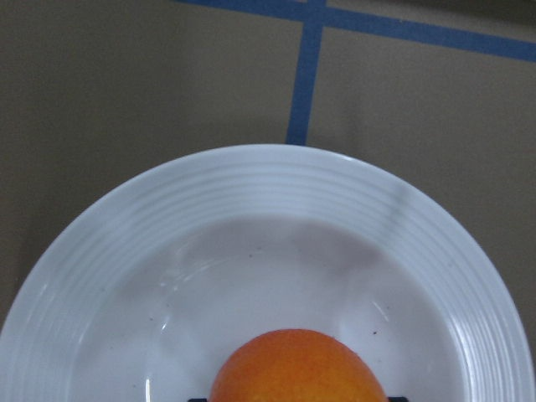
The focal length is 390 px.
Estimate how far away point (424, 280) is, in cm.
16.4
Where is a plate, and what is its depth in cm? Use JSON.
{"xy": [229, 244], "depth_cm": 17.0}
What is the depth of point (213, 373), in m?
0.175
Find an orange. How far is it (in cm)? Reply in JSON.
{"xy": [286, 364], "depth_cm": 13.5}
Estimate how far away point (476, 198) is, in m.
0.191
